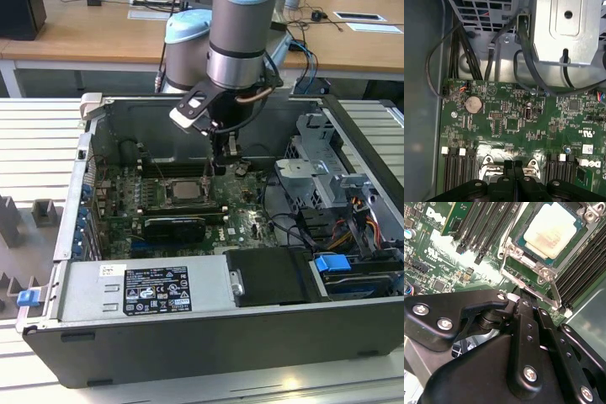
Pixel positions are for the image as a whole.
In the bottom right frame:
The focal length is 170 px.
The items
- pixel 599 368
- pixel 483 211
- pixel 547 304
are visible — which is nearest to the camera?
pixel 599 368

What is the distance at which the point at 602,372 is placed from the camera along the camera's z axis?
0.290 ft

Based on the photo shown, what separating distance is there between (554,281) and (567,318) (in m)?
0.06

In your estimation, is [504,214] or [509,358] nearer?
[509,358]

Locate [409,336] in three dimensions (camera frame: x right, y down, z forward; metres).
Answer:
(-0.038, 0.013, 0.068)

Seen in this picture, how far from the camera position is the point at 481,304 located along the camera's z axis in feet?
0.32

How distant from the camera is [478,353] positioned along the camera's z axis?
2.71 inches

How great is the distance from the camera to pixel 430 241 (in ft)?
0.59

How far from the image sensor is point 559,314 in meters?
0.22

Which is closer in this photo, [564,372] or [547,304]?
[564,372]

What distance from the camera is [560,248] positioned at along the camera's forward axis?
0.17 meters

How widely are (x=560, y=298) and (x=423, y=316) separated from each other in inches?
6.05

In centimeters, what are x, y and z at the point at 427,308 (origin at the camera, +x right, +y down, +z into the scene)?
(-3.3, 0.3, 7.3)

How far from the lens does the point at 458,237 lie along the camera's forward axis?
6.77 inches

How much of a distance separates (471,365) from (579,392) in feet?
0.14

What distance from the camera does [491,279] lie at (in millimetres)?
201

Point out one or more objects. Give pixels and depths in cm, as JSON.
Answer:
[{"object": "cpu cover", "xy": [515, 256], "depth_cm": 18.1}]
